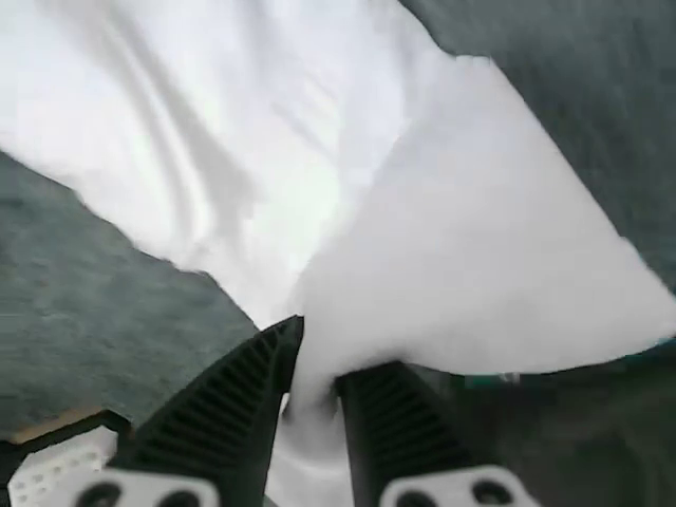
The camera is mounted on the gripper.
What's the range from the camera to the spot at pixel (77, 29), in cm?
The camera is 19.0 centimeters from the spot at pixel (77, 29).

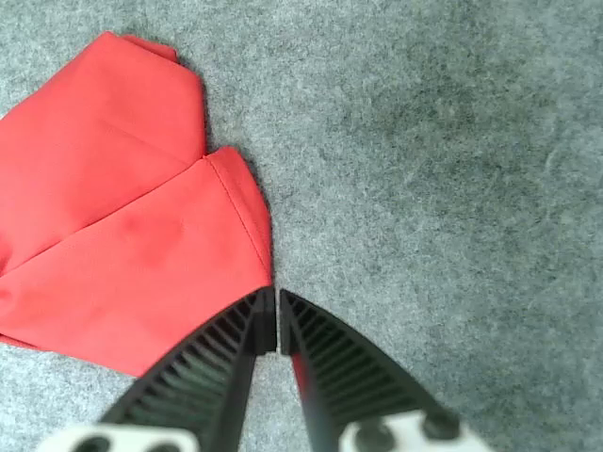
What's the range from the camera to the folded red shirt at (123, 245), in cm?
The camera is 22.5 centimeters from the folded red shirt at (123, 245).

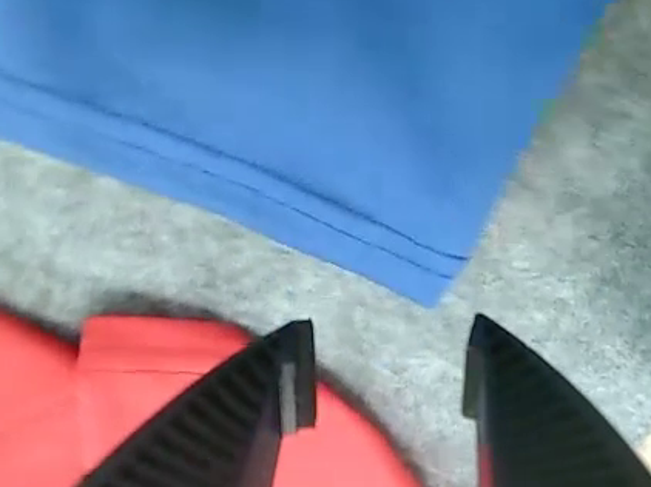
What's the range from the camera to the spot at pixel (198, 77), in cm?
The camera is 19.7 centimeters from the spot at pixel (198, 77).

